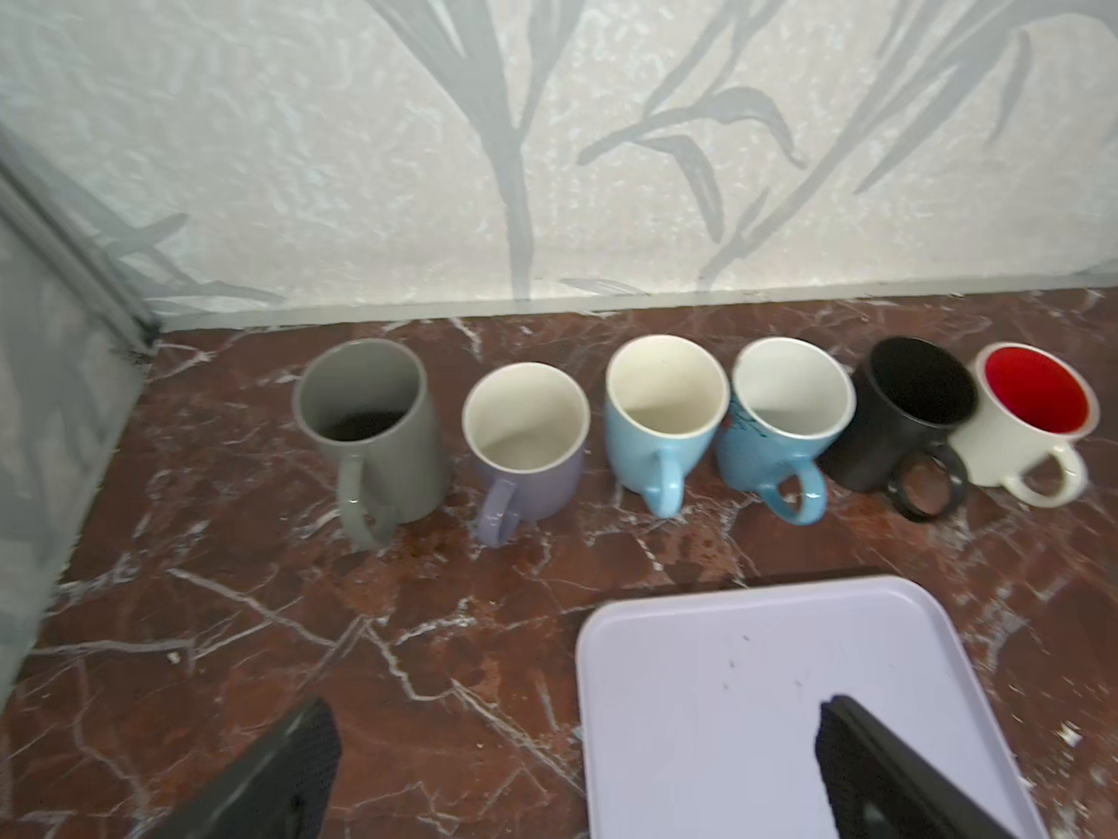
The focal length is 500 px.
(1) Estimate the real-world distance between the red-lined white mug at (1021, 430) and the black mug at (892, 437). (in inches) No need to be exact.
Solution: 4 inches.
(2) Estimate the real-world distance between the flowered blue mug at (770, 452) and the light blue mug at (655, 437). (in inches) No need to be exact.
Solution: 3 inches.
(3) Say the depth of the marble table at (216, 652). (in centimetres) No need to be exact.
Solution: 34 centimetres.
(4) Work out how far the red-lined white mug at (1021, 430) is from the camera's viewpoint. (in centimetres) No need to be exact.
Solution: 37 centimetres.
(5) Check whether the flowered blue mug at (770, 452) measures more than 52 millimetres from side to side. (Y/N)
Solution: Y.
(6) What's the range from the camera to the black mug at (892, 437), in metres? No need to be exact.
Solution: 0.36 metres.
